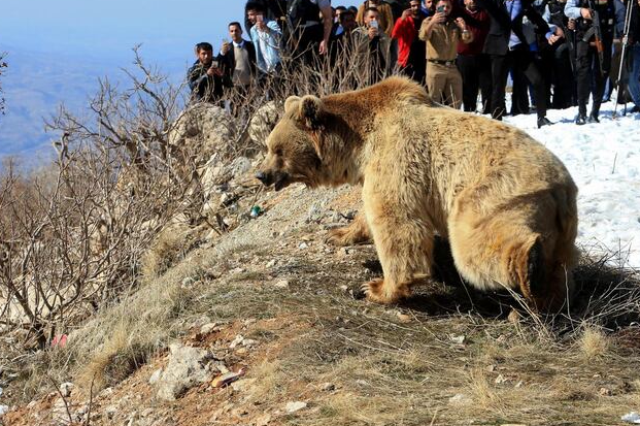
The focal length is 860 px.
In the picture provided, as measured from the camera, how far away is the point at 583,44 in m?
14.3

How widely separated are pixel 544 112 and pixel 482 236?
917cm

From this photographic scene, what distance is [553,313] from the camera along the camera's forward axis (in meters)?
6.14

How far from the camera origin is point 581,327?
602 centimetres

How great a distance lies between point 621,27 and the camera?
1489 cm

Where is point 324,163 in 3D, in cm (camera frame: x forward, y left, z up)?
(689, -3, 40)

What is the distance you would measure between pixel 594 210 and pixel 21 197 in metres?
6.22

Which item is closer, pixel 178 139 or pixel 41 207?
pixel 41 207

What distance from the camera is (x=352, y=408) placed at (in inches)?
179

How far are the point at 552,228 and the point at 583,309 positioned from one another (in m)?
0.90

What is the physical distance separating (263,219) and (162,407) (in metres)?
5.82

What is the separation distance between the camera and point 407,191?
6.29 metres

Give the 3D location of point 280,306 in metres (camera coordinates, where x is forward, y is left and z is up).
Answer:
(6.30, 0.29, -0.69)

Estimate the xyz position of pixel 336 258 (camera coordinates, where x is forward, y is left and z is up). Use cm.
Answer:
(736, -14, -39)

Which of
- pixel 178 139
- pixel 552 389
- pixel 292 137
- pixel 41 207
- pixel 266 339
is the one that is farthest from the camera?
pixel 178 139

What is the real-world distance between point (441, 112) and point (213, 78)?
24.5 ft

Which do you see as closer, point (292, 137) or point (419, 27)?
point (292, 137)

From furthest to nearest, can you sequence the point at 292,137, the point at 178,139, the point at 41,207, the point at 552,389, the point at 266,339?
the point at 178,139 > the point at 41,207 > the point at 292,137 > the point at 266,339 > the point at 552,389

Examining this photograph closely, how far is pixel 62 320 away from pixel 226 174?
17.2 feet

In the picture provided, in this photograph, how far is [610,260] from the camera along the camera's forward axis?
7.60 metres

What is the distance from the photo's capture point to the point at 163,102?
11846mm

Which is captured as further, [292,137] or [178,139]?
[178,139]

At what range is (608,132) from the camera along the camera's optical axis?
13931mm
